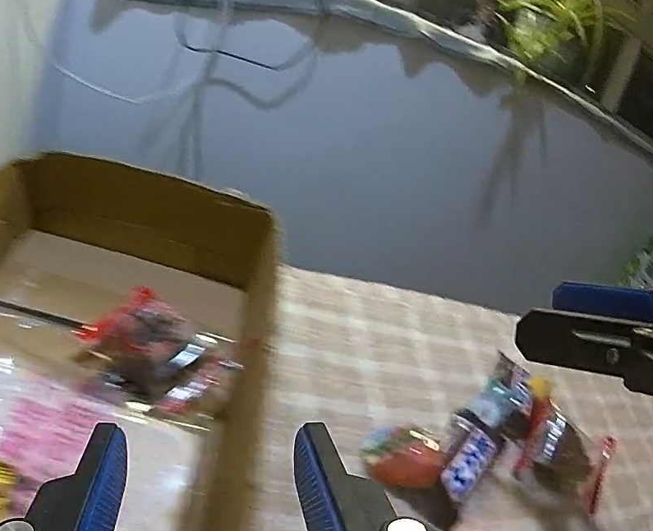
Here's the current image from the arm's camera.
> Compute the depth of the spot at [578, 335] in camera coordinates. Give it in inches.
Roughly 6.1 in from the viewpoint.
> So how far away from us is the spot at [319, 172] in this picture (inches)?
Depth: 30.3 in.
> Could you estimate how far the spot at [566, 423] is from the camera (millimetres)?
Around 296 mm.
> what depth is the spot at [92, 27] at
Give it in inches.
Estimated at 22.9 in.
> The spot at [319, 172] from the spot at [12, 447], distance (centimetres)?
~66.8 cm
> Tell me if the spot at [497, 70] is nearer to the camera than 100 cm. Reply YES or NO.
YES.
